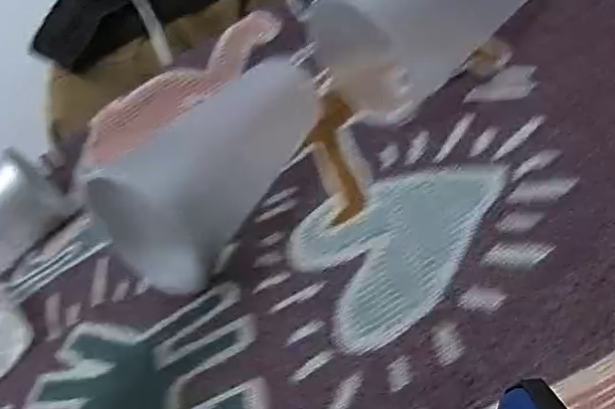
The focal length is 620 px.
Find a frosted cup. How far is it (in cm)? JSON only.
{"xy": [177, 195], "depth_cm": 30.9}
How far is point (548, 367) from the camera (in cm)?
18.2
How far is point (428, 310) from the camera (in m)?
0.237
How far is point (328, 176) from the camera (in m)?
0.356
